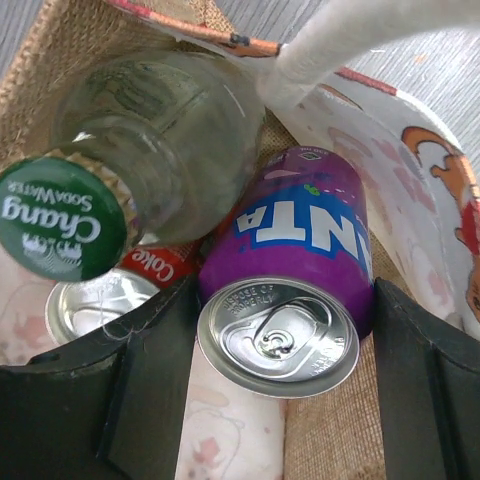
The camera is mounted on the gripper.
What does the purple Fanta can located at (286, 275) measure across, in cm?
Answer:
around 5.8 cm
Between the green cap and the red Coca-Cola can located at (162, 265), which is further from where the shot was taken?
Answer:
the red Coca-Cola can
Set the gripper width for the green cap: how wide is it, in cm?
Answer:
around 2.6 cm
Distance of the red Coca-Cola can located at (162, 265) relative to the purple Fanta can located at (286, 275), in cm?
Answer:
around 5.6 cm
